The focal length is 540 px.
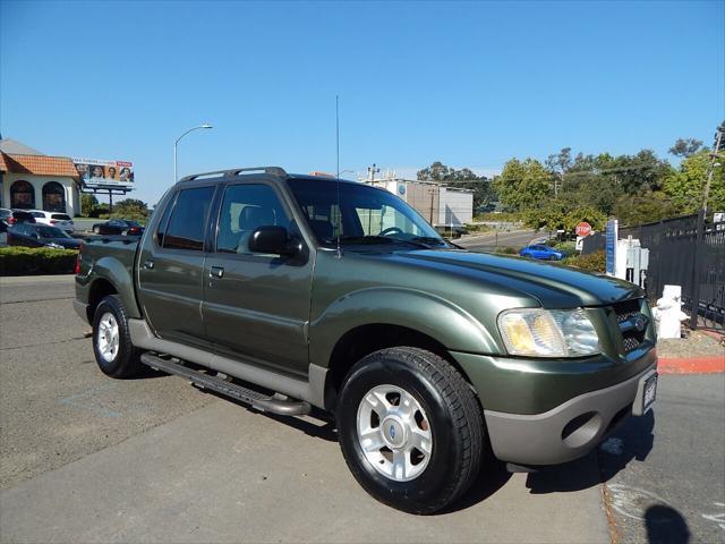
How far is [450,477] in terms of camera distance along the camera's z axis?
8.75 ft

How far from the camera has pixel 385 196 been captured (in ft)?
14.9

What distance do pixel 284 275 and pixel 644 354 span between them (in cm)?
215

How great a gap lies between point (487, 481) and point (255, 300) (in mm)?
1876

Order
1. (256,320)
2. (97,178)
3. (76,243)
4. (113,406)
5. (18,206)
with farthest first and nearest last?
(97,178), (18,206), (76,243), (113,406), (256,320)

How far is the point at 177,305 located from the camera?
433 cm

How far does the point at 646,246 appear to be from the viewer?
12.7 meters

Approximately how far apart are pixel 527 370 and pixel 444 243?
77.1 inches

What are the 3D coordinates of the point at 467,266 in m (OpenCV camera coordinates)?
(0.60, -0.03, 3.08)

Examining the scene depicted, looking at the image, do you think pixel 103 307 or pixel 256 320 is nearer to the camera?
pixel 256 320

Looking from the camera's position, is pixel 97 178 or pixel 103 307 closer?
pixel 103 307

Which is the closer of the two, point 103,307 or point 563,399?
point 563,399

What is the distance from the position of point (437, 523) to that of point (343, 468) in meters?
0.81

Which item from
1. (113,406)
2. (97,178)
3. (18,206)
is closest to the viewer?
(113,406)

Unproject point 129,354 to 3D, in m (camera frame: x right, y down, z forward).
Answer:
(-2.11, 0.75, 4.93)

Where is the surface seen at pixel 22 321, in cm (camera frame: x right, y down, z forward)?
(-500, 72, 797)

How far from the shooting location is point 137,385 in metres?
5.03

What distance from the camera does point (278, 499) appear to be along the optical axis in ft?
10.1

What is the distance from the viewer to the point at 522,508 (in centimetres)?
304

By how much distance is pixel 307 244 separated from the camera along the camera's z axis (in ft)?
11.2

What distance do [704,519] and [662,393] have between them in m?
2.62

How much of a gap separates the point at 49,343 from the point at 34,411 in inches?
103

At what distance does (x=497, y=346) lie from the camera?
2.60 meters
